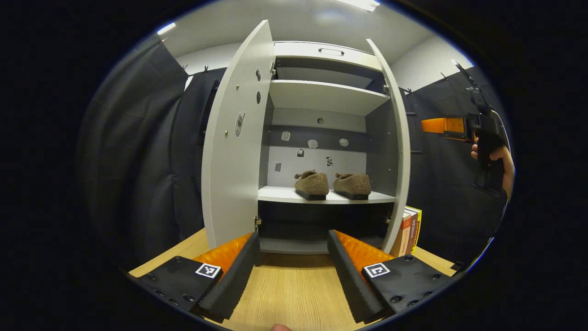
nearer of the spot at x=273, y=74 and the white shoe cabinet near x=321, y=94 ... the spot at x=273, y=74
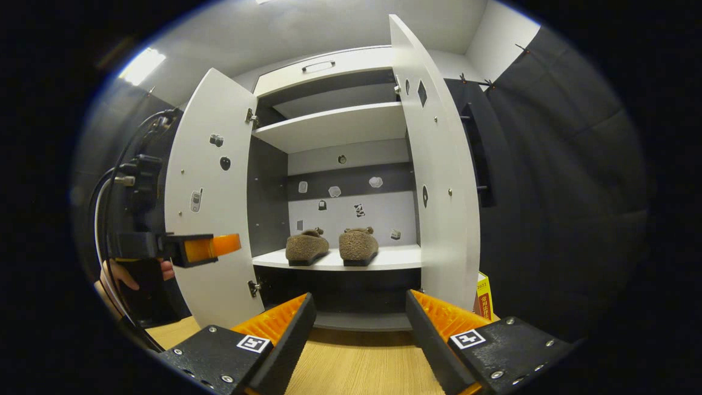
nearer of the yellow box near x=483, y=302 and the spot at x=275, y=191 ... the yellow box near x=483, y=302
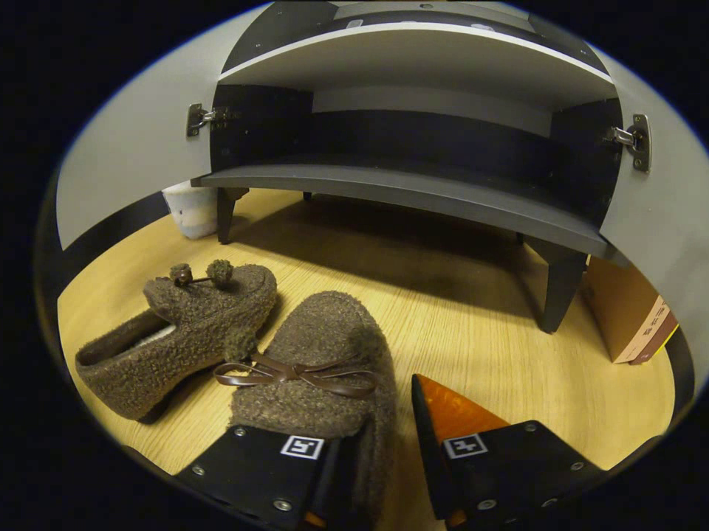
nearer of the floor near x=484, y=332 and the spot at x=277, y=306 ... the floor near x=484, y=332
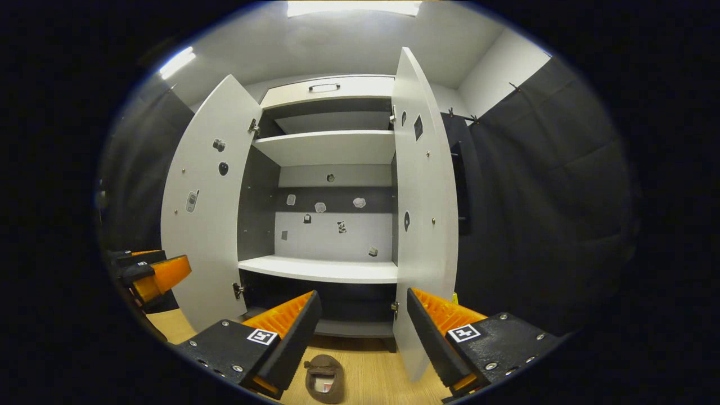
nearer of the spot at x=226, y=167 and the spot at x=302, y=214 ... the spot at x=226, y=167
